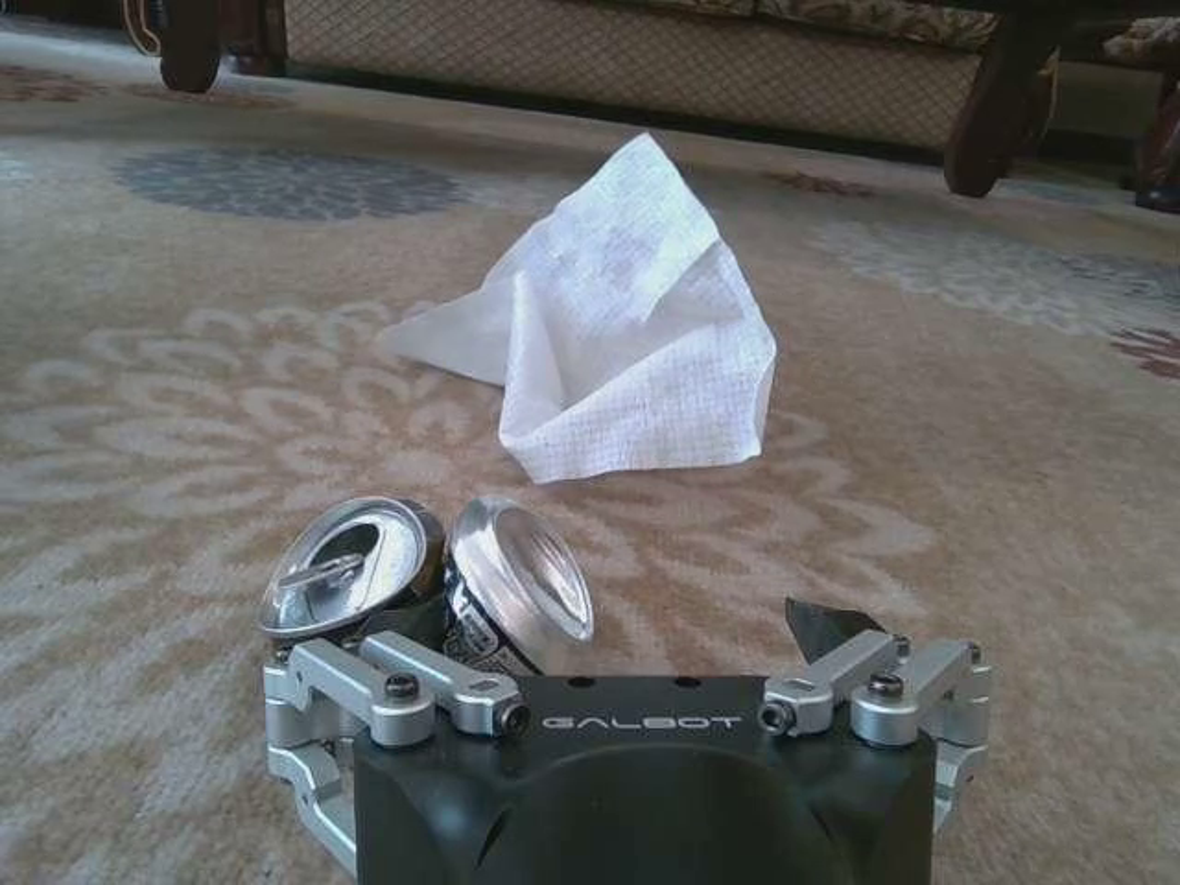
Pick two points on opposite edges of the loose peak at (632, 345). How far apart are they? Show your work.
Actual size: about 12.9 cm
Edges: (504, 446), (737, 264)
Size in pixels = sqrt((737 - 504)^2 + (446 - 264)^2) = 296 px
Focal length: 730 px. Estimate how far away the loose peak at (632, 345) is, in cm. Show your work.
Depth = focal length * actual size / size in pixels = 730 * 12.9 / 296 = 31.8 cm
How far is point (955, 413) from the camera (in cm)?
44.3
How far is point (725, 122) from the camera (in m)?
1.80
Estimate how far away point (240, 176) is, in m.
0.79
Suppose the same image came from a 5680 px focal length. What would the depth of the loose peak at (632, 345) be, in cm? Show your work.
Depth = focal length * actual size / size in pixels = 5680 * 12.9 / 296 = 247.5 cm
